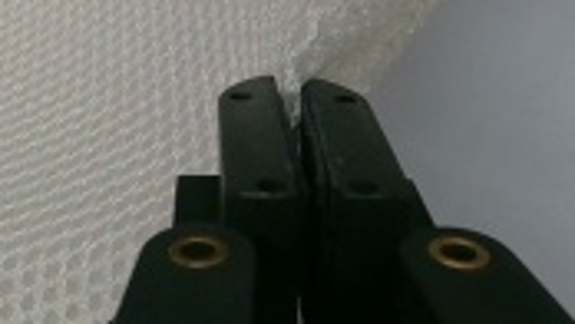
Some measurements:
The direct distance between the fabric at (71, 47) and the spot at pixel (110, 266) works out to 5.9 cm.
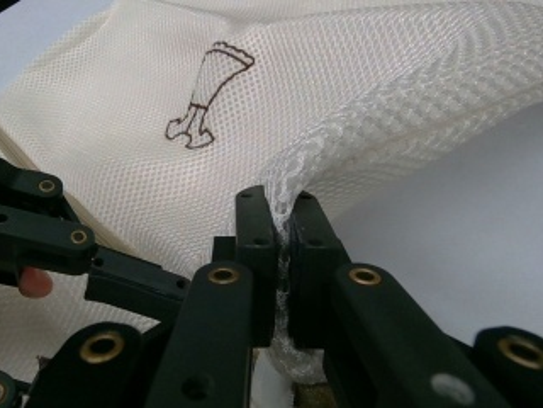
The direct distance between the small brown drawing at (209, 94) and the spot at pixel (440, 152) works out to 14.9 cm.
